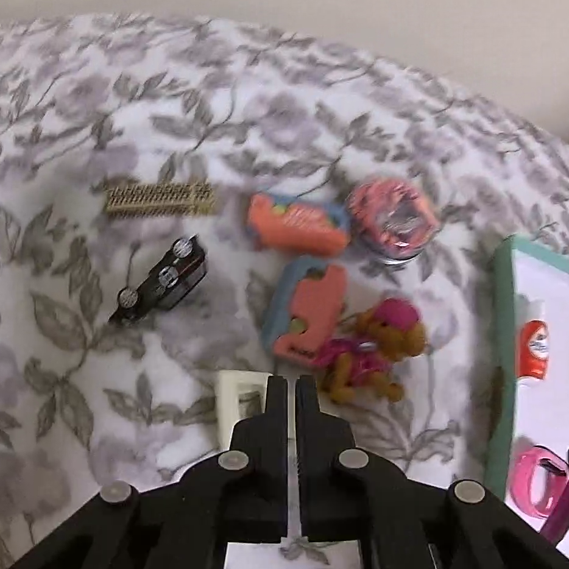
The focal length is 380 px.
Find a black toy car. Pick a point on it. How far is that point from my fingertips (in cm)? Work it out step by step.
Where the fingertips would meet: at (285, 388), depth ≈ 13.1 cm
Black toy car: at (181, 269), depth ≈ 21.6 cm
Forward = object depth − fingertip depth = 21.6 − 13.1 = 8.5 cm
Right of the fingertips ≈ -6.2 cm
Down from the fingertips ≈ -4.7 cm
Straight-line distance = √(forward² + right² + down²) = √(8.5² + (-6.2)² + (-4.7)²) = 11.5 cm
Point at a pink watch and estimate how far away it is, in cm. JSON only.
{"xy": [536, 459], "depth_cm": 20.8}
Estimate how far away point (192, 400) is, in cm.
21.4
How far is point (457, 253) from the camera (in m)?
0.292
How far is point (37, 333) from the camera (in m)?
0.209
